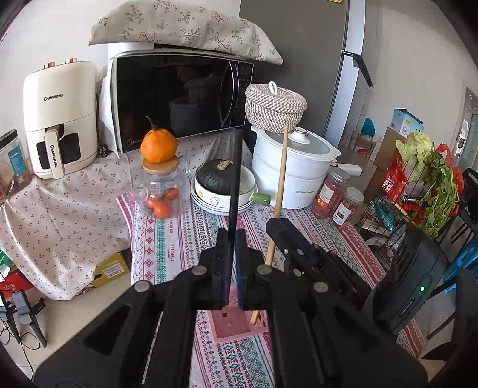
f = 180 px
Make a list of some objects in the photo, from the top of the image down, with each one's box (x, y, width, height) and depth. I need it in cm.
black microwave oven: [106, 48, 147, 105]; 43.1 cm
woven basket: [245, 84, 62, 49]; 41.5 cm
orange pumpkin: [140, 117, 37, 46]; 33.5 cm
white electric pot: [251, 127, 110, 82]; 37.4 cm
glass jar: [129, 157, 61, 62]; 43.5 cm
dark green pumpkin: [196, 159, 38, 36]; 40.2 cm
white bowl: [194, 166, 63, 43]; 44.0 cm
glass jar: [311, 167, 39, 51]; 42.1 cm
white bowl: [191, 176, 63, 39]; 41.9 cm
plastic jar: [330, 187, 34, 42]; 38.1 cm

